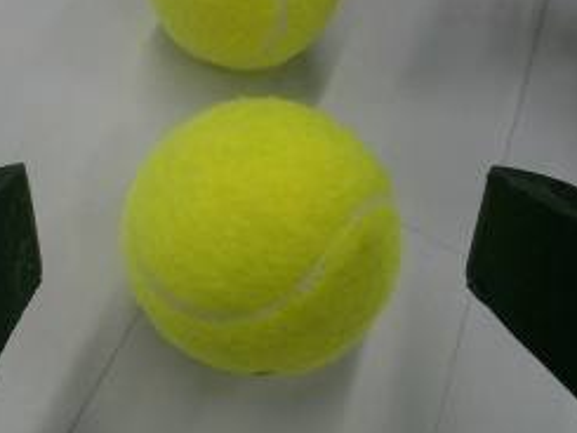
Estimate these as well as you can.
- Checking: how far is the surface at 111,140 from my camera right now, in centimetres?
= 16.6
- Need the closer of the surface at 191,340 and the surface at 446,429 to the camera.
= surface at 191,340
- What depth would a depth sensor at the camera report for the surface at 361,394, in centimetres?
= 15.3
